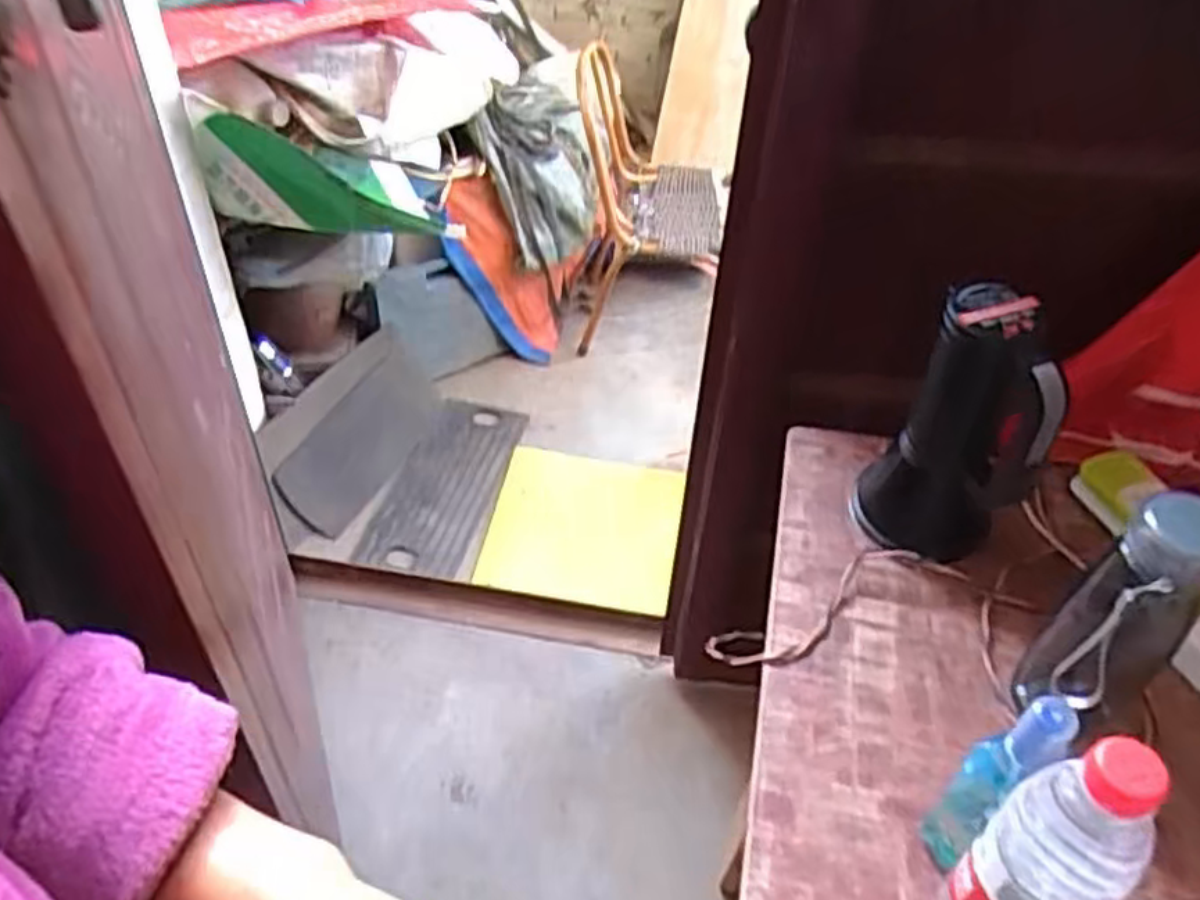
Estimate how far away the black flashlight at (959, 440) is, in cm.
71.1
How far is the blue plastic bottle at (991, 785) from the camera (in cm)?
55.7
